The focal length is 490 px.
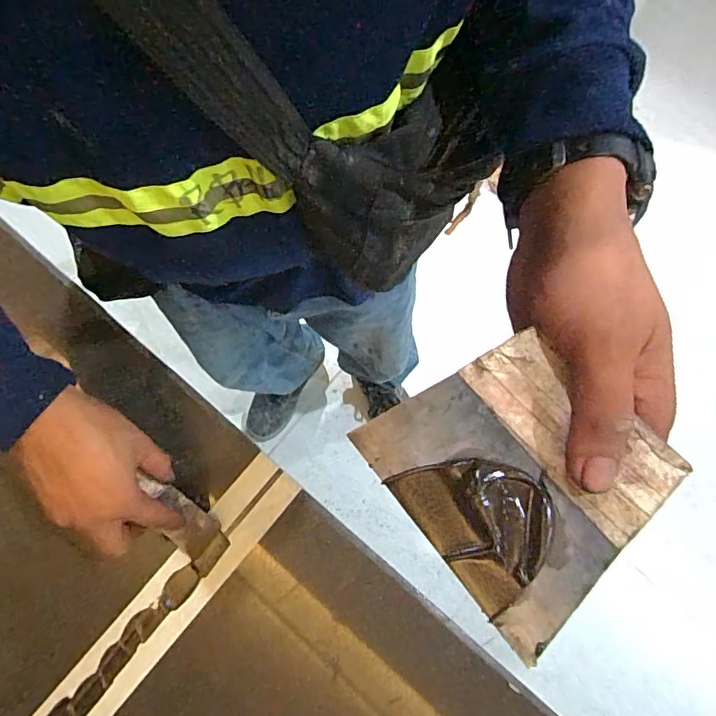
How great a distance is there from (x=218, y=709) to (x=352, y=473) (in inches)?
33.65

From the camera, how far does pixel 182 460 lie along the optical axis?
48.3 cm

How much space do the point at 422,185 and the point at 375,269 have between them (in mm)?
75

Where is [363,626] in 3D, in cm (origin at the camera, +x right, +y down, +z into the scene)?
(0.5, 24.5, 45.1)

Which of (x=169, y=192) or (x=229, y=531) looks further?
(x=229, y=531)

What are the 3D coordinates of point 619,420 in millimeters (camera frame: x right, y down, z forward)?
(99, 24, 190)

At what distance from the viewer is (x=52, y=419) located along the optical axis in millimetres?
339

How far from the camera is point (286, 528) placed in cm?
47.7

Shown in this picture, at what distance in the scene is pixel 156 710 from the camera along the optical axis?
0.443m

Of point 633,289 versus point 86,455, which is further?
point 86,455

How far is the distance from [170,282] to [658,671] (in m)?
1.364

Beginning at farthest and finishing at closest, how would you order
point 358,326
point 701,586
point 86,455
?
1. point 701,586
2. point 358,326
3. point 86,455

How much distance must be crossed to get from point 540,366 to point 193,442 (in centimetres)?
37.6

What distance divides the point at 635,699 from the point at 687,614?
234 mm

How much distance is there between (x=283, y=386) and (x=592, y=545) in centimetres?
91.1

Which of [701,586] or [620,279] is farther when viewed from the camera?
[701,586]

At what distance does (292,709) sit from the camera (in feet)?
1.513

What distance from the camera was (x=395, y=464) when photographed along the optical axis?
0.219 m

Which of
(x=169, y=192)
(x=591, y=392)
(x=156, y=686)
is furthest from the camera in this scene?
(x=156, y=686)

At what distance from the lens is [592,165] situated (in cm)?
23.1

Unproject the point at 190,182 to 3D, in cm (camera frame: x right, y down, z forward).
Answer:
(-9.2, -9.7, 26.5)

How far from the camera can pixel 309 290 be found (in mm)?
579

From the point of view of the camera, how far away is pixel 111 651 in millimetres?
439
